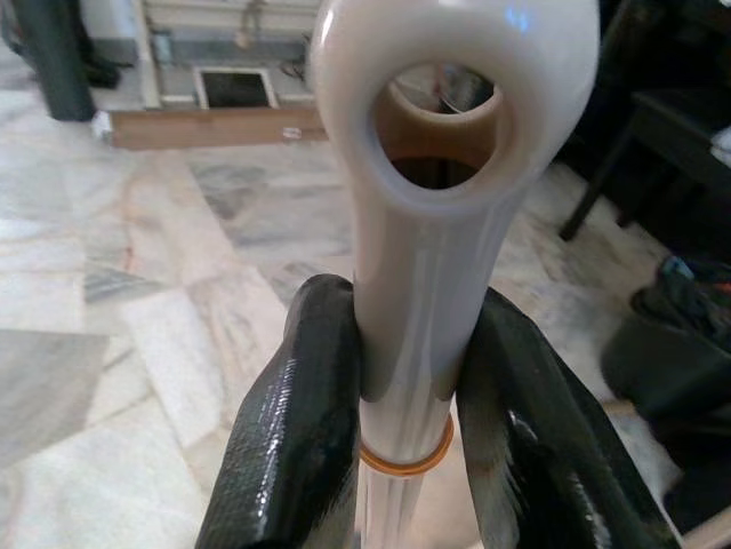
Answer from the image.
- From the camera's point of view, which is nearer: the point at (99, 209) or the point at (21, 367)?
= point at (21, 367)
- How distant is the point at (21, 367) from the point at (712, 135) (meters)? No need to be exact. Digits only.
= 1.41
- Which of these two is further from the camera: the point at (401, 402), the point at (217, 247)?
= point at (217, 247)
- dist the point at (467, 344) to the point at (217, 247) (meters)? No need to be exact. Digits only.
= 1.12
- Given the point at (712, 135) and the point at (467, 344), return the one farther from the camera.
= point at (712, 135)
